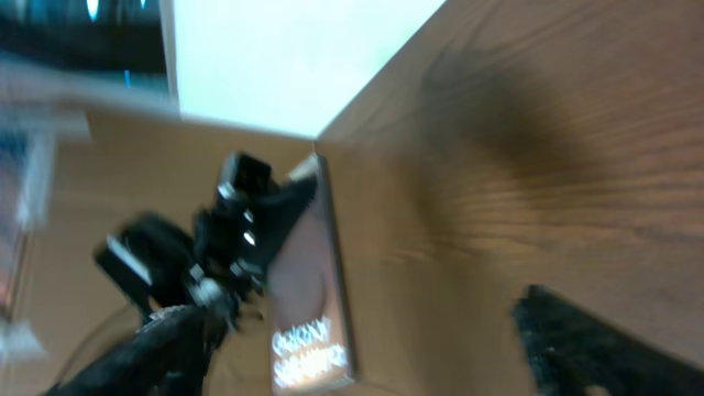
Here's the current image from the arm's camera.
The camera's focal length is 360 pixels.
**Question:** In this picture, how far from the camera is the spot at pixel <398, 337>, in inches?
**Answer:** 20.5 in

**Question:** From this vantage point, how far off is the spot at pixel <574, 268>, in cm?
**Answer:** 28.6 cm

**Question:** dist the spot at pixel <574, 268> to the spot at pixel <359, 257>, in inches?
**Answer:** 16.5 in

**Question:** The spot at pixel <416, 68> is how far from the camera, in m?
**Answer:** 0.538 m

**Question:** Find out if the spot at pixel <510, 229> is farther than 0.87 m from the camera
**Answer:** nope

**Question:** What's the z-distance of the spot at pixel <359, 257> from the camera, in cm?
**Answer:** 66.8 cm

